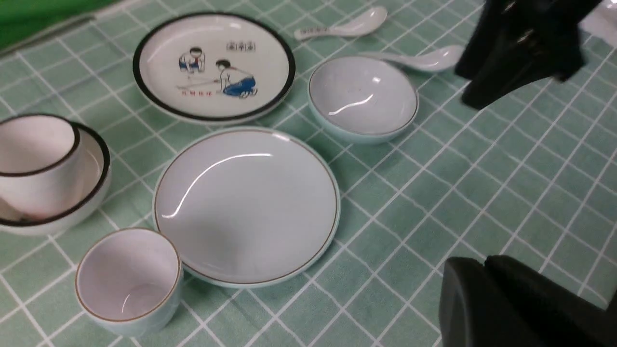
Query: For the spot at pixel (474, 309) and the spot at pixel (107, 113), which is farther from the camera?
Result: The spot at pixel (107, 113)
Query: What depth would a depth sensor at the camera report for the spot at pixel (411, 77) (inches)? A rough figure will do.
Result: 23 inches
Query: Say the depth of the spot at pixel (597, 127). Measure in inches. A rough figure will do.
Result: 23 inches
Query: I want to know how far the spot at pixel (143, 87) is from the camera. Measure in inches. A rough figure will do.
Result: 19 inches
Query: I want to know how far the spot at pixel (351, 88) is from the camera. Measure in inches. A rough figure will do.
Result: 21 inches
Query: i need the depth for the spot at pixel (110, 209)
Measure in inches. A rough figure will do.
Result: 17 inches
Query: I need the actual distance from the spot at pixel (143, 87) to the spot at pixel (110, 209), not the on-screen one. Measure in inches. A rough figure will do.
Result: 6 inches
